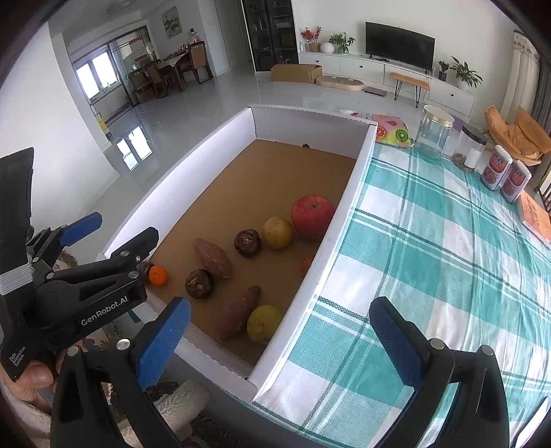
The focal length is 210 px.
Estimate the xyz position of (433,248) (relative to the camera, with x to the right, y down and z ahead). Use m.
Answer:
(0.267, 0.021, 0.296)

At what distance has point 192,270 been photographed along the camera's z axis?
35.2 cm

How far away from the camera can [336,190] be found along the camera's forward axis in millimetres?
412

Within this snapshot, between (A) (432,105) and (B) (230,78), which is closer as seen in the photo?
(A) (432,105)

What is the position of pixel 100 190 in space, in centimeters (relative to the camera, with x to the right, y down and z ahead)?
(-171.0, -44.4, 145.9)

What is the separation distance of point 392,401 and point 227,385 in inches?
8.38

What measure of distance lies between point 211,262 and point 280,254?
0.112m

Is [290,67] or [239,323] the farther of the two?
[290,67]

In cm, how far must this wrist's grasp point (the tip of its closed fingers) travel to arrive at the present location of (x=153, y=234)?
12.1

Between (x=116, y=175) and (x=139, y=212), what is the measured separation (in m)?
1.900

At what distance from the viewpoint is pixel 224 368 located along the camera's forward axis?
16.7 centimetres

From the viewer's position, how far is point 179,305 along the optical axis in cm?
9.2

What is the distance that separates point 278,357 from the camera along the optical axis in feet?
0.566

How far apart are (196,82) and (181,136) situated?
2396 millimetres

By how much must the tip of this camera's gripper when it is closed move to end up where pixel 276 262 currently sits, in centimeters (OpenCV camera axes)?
(-0.6, 0.5, 21.3)

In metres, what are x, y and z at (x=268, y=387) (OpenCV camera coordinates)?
(-0.012, 0.183, 0.210)

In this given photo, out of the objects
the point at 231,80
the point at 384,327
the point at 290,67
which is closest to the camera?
the point at 384,327

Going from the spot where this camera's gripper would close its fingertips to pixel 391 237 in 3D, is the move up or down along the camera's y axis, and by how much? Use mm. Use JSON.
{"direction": "up", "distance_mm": 36}

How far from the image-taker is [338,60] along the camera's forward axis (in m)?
1.907

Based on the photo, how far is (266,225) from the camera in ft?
1.108

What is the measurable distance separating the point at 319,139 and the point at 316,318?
0.401 metres

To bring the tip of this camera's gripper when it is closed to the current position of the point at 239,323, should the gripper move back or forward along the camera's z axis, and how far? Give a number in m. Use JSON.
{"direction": "forward", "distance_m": 0.141}

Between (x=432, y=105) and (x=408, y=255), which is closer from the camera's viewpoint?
(x=408, y=255)

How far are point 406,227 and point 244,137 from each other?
440 mm

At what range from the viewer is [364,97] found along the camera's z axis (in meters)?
1.830

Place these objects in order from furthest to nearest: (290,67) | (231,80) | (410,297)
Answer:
(231,80)
(290,67)
(410,297)

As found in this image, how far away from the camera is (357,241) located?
1.065 feet
